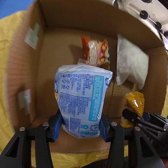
<question>Would you say the light blue snack bag at (81, 97) lies more than 20 centimeters from where the camera is?</question>
<answer>No</answer>
<question>What depth does the camera see the yellow bag at (135, 101) at? A rough figure will do. Answer in a sentence.</question>
<answer>I'd estimate 12 centimeters.</answer>
<question>Tell me which of point (98, 106) and the open cardboard box at (65, 20) sits nearer to the lens. Answer in a sentence.</question>
<answer>Point (98, 106) is in front.</answer>
<question>What's the z-distance of point (90, 102) from the camera? A rough figure will do. Tell me briefly.</question>
<answer>Roughly 9 centimeters.</answer>
<question>What depth would a depth sensor at the camera report for point (16, 126)? A rough figure will do. Tell me briefly.</question>
<answer>Depth: 9 centimeters.</answer>
<question>Which object has the greater depth, point (70, 73) or point (102, 66)? Tell me briefly.</question>
<answer>Looks like point (102, 66).</answer>
<question>How far is the yellow bag at (135, 101) located from point (70, 73)? A rough figure will do. Tell me briefly.</question>
<answer>Close to 12 centimeters.</answer>
<question>Has point (106, 137) got more than 10 centimeters of space between it and the camera?</question>
<answer>No</answer>
